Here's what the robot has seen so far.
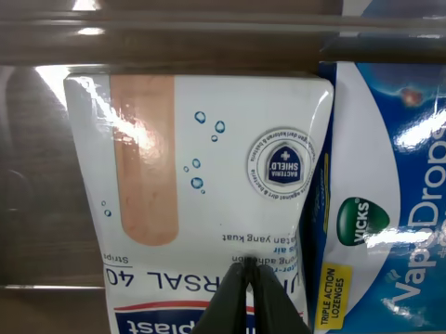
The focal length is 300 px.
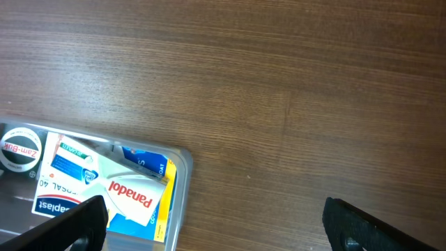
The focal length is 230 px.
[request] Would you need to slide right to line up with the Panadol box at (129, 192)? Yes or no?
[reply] no
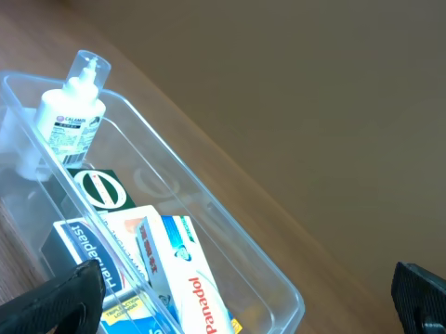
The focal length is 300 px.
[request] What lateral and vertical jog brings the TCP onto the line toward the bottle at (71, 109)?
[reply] left by 0.17 meters / up by 0.00 meters
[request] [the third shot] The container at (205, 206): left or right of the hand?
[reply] left
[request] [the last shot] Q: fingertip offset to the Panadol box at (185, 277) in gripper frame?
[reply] left by 0.06 meters / down by 0.12 meters / forward by 0.12 meters
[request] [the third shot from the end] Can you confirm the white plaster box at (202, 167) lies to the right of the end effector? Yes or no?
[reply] no
